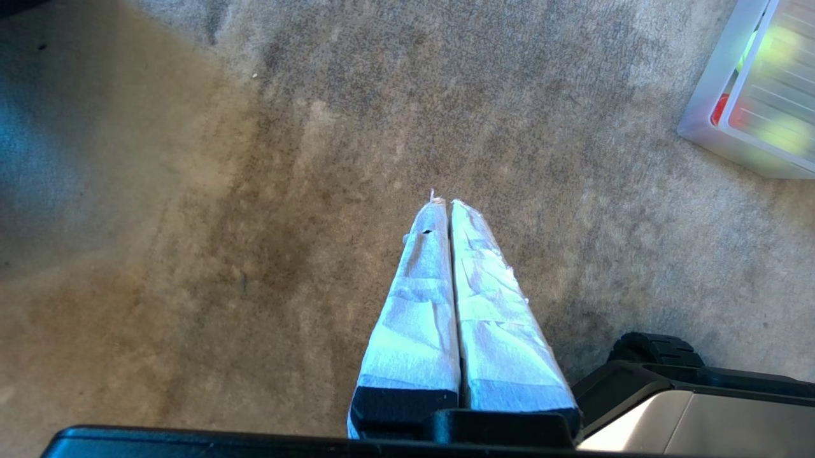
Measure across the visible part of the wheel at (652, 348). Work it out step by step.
Actual span ≈ 10.5 cm
Endpoints: (613, 346), (695, 352)
Span in the image = √((695 - 613)² + (352 - 346)²) = 82 px
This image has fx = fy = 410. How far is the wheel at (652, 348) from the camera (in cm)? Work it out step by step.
Depth = focal length · actual span / span in the image = 410 · 10.5 / 82 = 52.5 cm
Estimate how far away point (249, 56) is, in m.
0.564
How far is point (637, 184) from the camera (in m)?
0.579
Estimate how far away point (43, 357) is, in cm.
56.9
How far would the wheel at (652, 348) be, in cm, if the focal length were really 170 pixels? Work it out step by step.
Depth = focal length · actual span / span in the image = 170 · 10.5 / 82 = 21.8 cm
